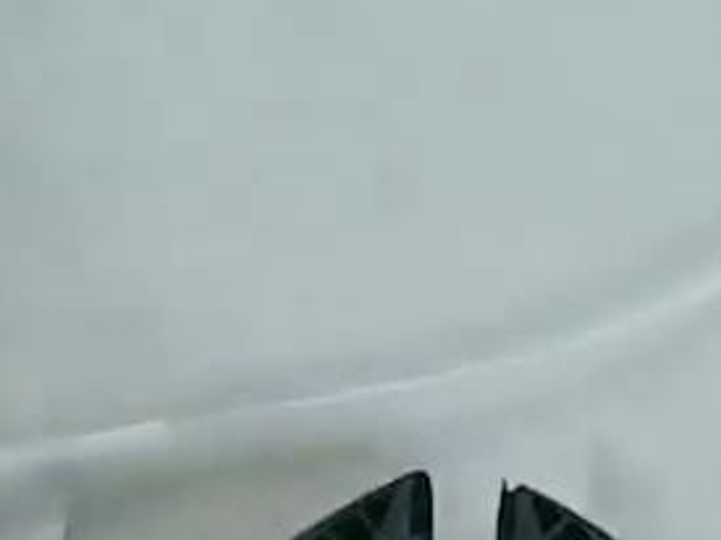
[request] Quick one: depth of the spot at pixel 347,467? Tell me briefly.
[reply] About 0.153 m.
[request] Tell me the distance from the camera to the spot at pixel 546,431. Tell me briefly.
[reply] Estimated at 0.149 m.
[request] What is the distance between the camera and the spot at pixel 294,446? Tell me briefly.
[reply] Somewhere near 0.154 m.
[request] What distance separates the spot at pixel 150,323 from the camera? Tell me briefly.
[reply] I'd say 0.157 m.
[request] For this image, determine the depth of the spot at pixel 263,501. Tell me briefly.
[reply] Roughly 0.154 m from the viewpoint.
[request] Depth reading at the spot at pixel 155,326? Tell me briefly.
[reply] 0.157 m, roughly.
[request] I'm wondering how far the spot at pixel 150,323 is from the spot at pixel 294,446. Tell me briefly.
[reply] 0.024 m or so.
